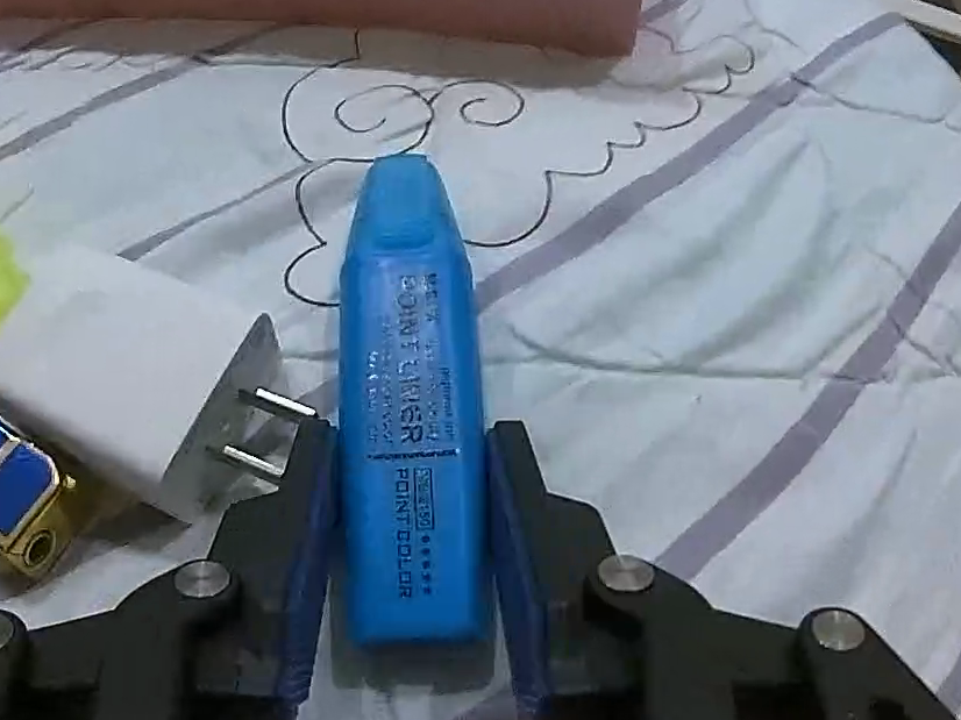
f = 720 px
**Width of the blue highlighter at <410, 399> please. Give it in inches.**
0.9

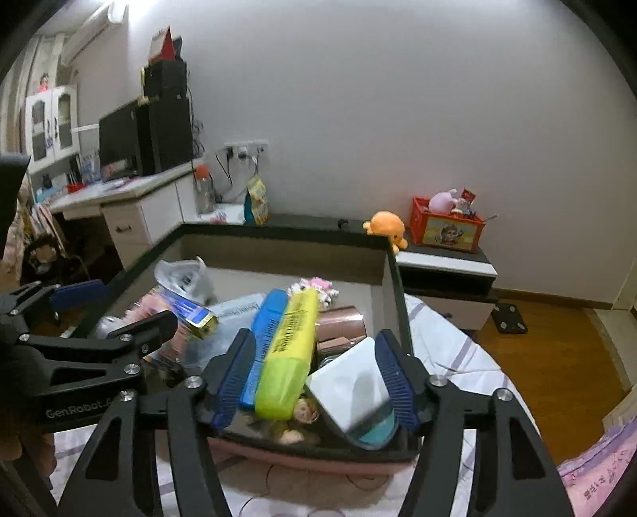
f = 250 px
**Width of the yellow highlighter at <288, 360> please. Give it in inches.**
0.9

